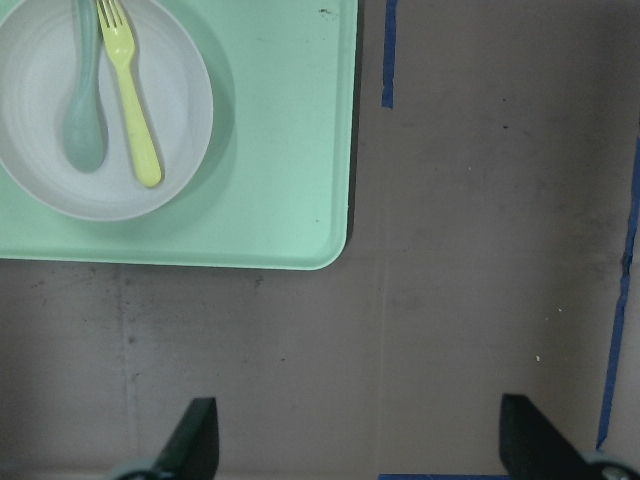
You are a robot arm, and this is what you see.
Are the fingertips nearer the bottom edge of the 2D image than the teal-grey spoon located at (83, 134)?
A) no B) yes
B) yes
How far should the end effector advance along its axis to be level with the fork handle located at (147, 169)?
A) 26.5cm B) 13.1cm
A) 26.5cm
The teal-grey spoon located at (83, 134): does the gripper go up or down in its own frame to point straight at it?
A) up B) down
A) up
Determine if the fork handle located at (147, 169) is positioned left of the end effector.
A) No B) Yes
B) Yes
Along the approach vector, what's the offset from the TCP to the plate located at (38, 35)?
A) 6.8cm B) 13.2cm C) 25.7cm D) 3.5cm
C) 25.7cm
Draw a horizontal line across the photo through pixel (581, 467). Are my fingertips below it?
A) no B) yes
A) no
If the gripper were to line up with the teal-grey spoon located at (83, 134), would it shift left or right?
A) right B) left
B) left
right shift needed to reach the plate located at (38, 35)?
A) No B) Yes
A) No
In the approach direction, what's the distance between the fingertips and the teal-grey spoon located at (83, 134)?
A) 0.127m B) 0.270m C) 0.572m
B) 0.270m
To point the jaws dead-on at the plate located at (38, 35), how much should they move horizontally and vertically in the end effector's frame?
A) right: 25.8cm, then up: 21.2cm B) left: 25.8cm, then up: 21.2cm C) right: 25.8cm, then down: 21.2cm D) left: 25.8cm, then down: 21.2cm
B) left: 25.8cm, then up: 21.2cm
